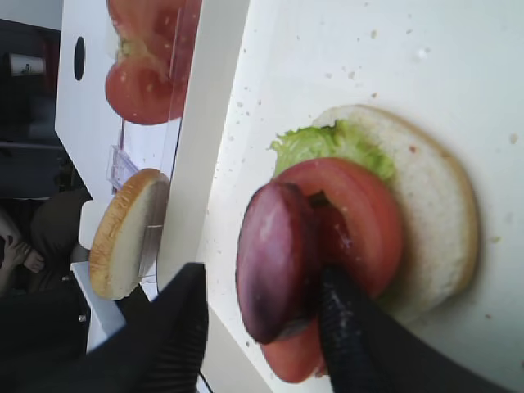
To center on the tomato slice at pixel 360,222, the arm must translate right.
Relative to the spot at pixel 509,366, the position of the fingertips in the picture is higher.
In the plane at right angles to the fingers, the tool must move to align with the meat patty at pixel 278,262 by 4 mm to the right and 12 mm up.
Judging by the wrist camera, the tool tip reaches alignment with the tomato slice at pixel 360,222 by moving up.
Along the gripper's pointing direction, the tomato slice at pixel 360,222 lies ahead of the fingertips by 9 mm.
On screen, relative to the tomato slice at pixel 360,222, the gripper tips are lower.
